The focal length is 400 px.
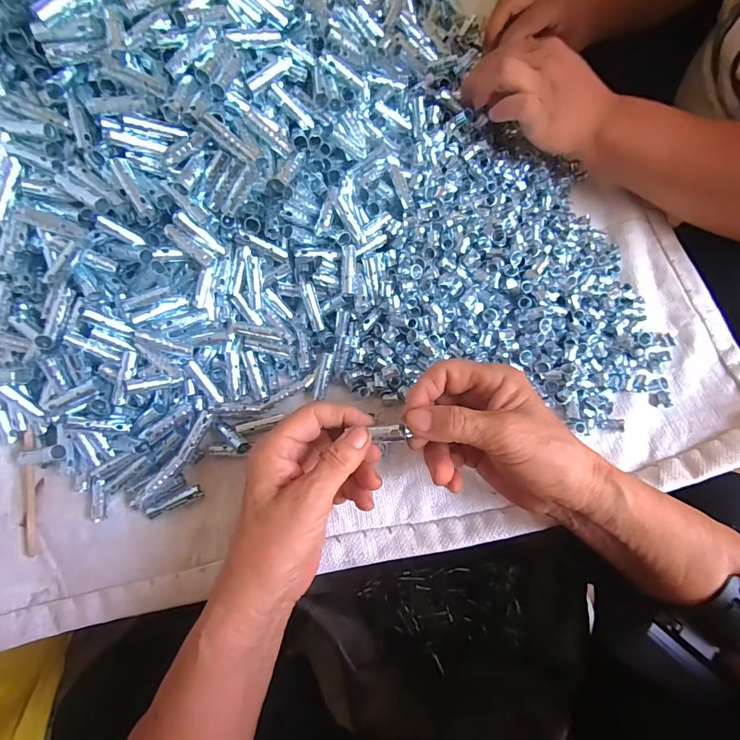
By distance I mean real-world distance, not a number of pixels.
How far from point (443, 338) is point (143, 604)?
291 millimetres

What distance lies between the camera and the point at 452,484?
25.1 cm

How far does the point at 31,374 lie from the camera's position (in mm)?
286

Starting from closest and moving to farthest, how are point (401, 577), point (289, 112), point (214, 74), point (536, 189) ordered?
point (214, 74) → point (289, 112) → point (536, 189) → point (401, 577)

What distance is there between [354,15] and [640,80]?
0.43 metres

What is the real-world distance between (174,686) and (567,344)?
1.107ft

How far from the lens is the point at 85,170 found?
0.27 m

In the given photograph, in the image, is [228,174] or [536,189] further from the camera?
[536,189]

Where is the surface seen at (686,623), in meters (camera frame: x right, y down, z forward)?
(0.188, 0.151, 0.237)

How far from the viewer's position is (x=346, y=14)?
341 millimetres

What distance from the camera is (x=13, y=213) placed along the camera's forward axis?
0.26 m

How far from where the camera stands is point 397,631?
56.9 centimetres

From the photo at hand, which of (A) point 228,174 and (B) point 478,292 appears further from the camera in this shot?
(B) point 478,292

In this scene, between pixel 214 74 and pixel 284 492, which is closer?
pixel 284 492

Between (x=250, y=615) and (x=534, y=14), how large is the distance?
1.848 feet

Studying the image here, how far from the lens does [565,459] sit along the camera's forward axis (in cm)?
22.4

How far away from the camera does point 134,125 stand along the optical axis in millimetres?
261

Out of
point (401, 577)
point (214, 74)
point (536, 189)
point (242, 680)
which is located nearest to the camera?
point (242, 680)

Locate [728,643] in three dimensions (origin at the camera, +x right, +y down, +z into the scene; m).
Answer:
(0.205, 0.156, 0.227)

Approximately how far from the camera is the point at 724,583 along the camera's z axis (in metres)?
0.22

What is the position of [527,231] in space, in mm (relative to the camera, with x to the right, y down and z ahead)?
(133, -116, 336)

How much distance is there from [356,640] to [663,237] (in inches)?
20.03
